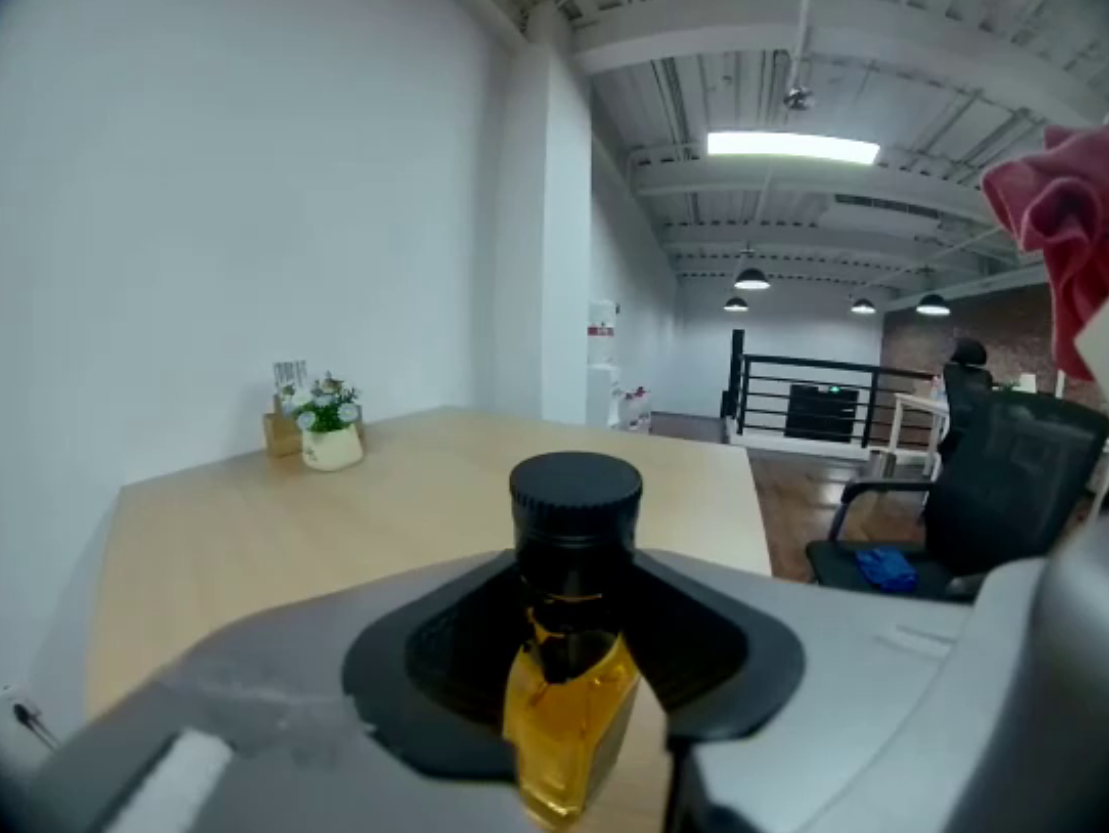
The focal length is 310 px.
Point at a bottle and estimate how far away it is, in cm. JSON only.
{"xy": [573, 633], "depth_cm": 8.8}
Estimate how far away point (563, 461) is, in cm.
9.8
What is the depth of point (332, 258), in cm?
68.0
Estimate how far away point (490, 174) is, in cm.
118.2
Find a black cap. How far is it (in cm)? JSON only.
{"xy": [573, 502], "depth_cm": 8.1}
